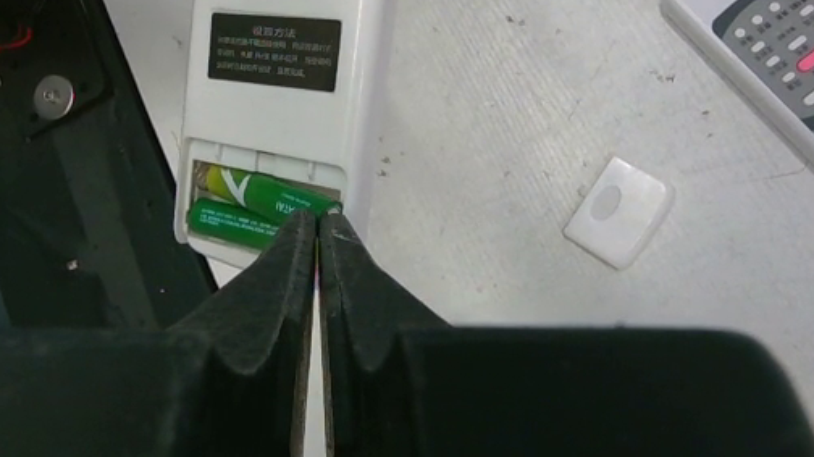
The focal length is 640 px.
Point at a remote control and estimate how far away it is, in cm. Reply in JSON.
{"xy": [771, 33], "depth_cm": 29.4}
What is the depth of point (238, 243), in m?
0.174
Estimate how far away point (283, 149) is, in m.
0.166
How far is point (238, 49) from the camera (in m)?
0.167
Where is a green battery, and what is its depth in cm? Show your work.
Location: (260, 194)
Edge pixels: (258, 216), (271, 178)
Apparent size = sqrt((271 - 258)^2 + (216 - 178)^2) = 40 px
Actual size ≈ 1.1 cm
Depth = focal length * actual size / apparent size = 640 * 1.1 / 40 = 17.6 cm
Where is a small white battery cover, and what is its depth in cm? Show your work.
Location: (627, 205)
Edge pixels: (593, 254), (647, 175)
Apparent size = sqrt((647 - 593)^2 + (254 - 175)^2) = 96 px
Actual size ≈ 4.7 cm
Depth = focal length * actual size / apparent size = 640 * 4.7 / 96 = 31.3 cm
